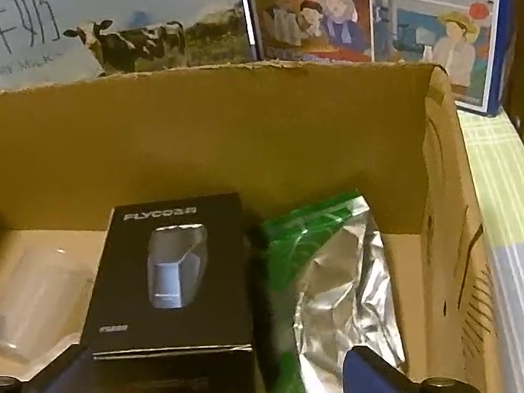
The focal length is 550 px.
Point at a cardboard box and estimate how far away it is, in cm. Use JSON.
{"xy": [31, 166], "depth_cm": 34.6}
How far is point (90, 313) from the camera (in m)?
0.256
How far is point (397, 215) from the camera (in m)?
0.323
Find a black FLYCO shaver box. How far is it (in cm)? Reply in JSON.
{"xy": [169, 327], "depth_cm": 24.0}
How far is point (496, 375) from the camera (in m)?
0.140
